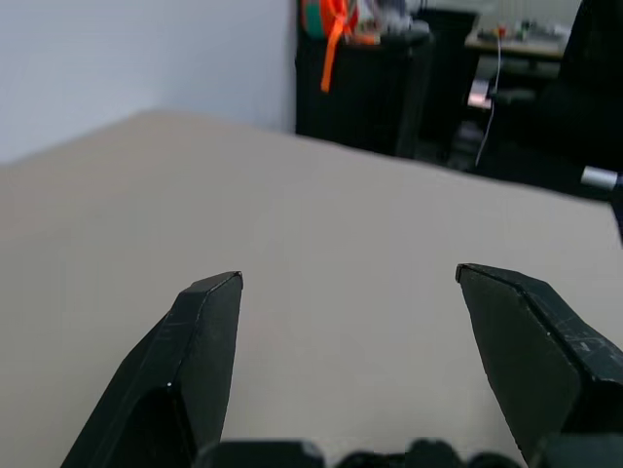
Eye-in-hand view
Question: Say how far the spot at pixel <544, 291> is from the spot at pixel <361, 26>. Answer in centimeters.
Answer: Around 108.1cm.

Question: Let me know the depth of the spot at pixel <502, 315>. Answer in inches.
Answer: Around 3.3in.

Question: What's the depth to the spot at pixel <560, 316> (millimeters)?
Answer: Around 69mm.

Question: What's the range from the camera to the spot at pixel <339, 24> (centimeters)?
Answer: Around 101.6cm.

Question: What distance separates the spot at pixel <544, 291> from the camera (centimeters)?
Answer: Around 7.5cm.

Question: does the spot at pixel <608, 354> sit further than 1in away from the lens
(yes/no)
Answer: Yes.

